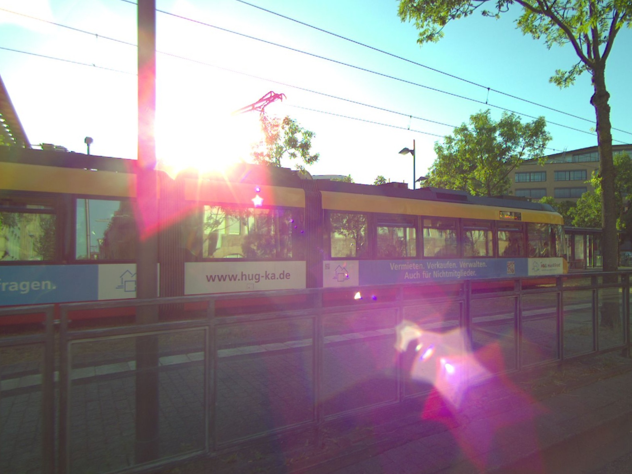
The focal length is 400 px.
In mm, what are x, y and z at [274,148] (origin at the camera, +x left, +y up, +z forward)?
(1717, 3475, 16339)

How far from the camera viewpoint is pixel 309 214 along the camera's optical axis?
987 centimetres

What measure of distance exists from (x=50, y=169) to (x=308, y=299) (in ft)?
21.4

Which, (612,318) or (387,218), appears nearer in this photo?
(612,318)

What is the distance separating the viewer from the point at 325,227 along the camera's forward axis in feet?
33.8

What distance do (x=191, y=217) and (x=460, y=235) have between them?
865 cm

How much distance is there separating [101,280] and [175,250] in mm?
1457

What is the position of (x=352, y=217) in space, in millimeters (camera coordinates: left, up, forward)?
(-1243, 639, 13707)

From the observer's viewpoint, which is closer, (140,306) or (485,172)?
(140,306)

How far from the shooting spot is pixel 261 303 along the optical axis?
30.4 ft

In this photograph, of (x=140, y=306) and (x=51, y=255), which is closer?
(x=51, y=255)

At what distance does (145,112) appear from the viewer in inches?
89.4

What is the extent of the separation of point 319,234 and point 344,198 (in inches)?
48.2

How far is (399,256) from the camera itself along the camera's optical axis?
454 inches

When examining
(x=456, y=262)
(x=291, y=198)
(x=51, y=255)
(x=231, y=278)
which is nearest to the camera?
(x=51, y=255)

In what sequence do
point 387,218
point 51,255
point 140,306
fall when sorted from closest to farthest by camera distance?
1. point 51,255
2. point 140,306
3. point 387,218

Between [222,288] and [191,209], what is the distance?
1796mm

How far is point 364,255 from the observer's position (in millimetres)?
10879

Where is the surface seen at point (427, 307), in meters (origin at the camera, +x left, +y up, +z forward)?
(-2.68, -1.63, 9.60)

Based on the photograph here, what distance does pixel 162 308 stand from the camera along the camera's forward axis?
9.28 m

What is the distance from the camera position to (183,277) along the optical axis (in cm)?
838

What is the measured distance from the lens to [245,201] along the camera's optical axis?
9.04 metres

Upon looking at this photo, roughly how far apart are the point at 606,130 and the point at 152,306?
840cm
